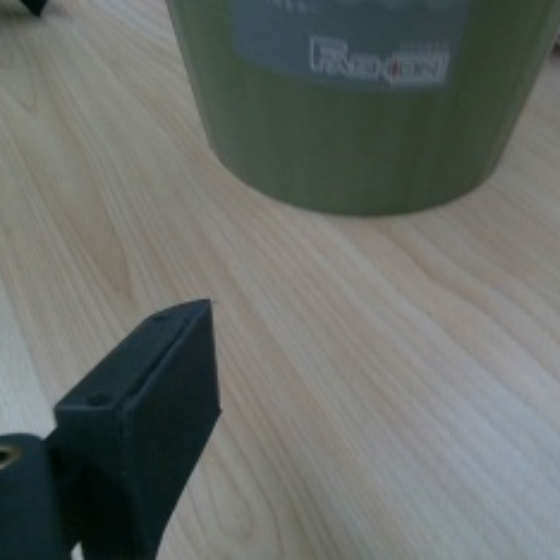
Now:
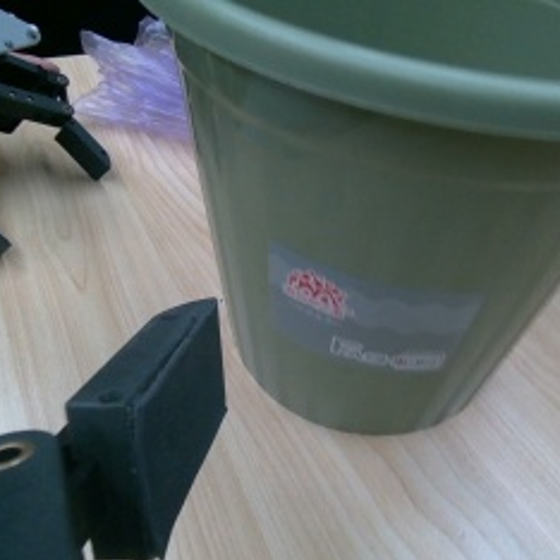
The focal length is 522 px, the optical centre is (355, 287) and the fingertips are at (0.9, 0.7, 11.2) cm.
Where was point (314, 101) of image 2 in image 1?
out of view
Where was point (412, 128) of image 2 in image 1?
out of view
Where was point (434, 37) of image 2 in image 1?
out of view
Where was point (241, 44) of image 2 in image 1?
out of view
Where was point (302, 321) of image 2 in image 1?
[272, 24]
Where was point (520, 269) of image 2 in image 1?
out of view
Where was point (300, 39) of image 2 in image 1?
out of view
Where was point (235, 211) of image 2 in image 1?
out of view
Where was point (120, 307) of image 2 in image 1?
[79, 126]
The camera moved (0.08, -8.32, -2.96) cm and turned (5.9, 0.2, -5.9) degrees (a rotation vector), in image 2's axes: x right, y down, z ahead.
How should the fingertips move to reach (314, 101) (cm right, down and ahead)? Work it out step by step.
In image 1: out of view, so can't triangulate
Depth by eye ≈ 13.0 cm
Right of the camera = (x − centre x) × depth ÷ focal length = (314 − 355) × 13.0 ÷ 522 = -1.0 cm
Down from the camera = (y − centre y) × depth ÷ focal length = (101 − 287) × 13.0 ÷ 522 = -4.6 cm
Offset = (right, down, depth) − fingertips = (-1.0, -4.6, 13.0) − (0.9, 0.7, 11.2) = (-1.9, -5.3, 1.8) cm
If I closed now, would that point be between the fingertips? no
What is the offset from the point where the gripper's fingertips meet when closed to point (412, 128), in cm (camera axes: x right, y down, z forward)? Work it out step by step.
In image 1: out of view, so can't triangulate
Depth by eye ≈ 12.7 cm
Right of the camera = (x − centre x) × depth ÷ focal length = (412 − 355) × 12.7 ÷ 522 = 1.4 cm
Down from the camera = (y − centre y) × depth ÷ focal length = (128 − 287) × 12.7 ÷ 522 = -3.9 cm
Offset = (right, down, depth) − fingertips = (1.4, -3.9, 12.7) − (0.9, 0.7, 11.2) = (0.5, -4.6, 1.5) cm
If I closed now, would that point be between the fingertips? no
